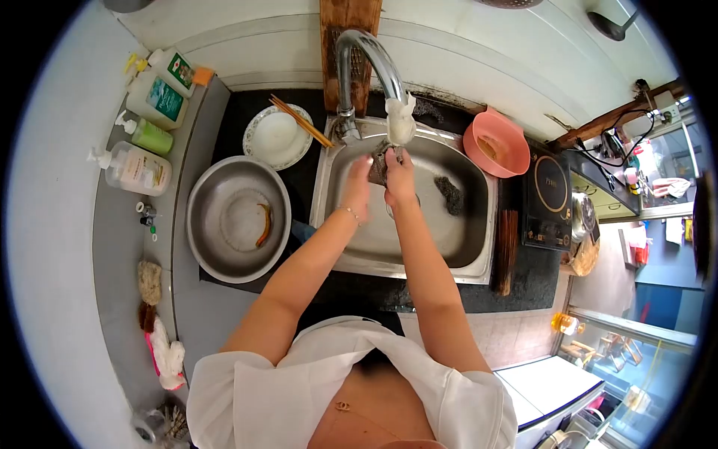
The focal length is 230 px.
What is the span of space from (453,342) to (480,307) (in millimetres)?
375

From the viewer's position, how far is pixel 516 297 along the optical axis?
59.6 cm

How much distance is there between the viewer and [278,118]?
1.664 feet

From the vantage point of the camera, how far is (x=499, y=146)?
23.46 inches

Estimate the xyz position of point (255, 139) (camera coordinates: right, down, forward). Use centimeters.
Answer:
(-27.8, -23.8, 53.1)

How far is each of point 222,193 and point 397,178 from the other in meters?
0.461

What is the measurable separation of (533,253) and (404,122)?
0.665 metres

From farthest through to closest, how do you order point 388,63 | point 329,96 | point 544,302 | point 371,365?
1. point 544,302
2. point 329,96
3. point 371,365
4. point 388,63

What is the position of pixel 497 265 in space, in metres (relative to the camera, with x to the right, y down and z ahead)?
(0.390, 0.104, 0.571)

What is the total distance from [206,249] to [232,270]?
10.8cm

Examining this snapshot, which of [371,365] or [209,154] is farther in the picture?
[209,154]

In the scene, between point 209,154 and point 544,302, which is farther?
point 544,302

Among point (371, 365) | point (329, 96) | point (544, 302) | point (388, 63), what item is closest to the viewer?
point (388, 63)

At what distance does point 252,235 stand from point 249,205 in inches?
3.26

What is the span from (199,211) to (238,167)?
165 mm

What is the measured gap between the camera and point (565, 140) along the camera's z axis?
20.27 inches

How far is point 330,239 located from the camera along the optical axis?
36.6 cm

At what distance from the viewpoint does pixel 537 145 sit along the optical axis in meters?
0.548

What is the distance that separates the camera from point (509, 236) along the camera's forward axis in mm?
545

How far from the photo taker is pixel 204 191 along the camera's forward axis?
503mm

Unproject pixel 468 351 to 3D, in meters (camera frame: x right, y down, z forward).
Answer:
(0.153, 0.174, 0.270)

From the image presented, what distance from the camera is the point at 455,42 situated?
35.3 cm
